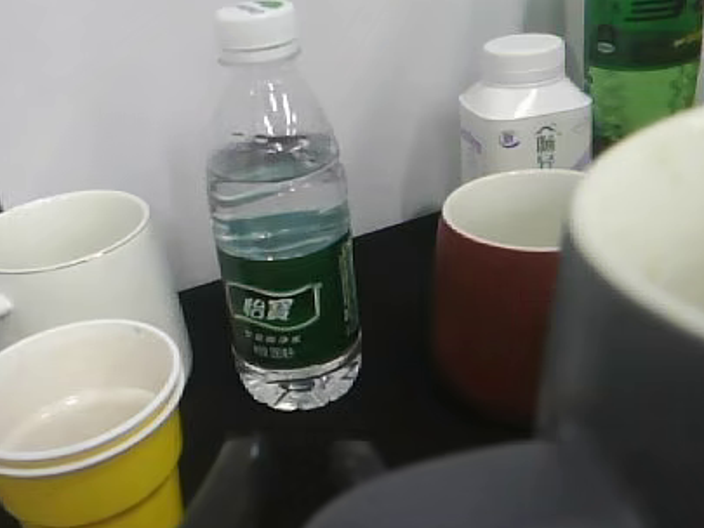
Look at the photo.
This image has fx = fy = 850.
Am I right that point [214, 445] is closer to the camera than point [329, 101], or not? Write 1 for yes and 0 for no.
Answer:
1
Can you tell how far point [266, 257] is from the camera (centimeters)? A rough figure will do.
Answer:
34 cm
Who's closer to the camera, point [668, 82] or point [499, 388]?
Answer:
point [499, 388]
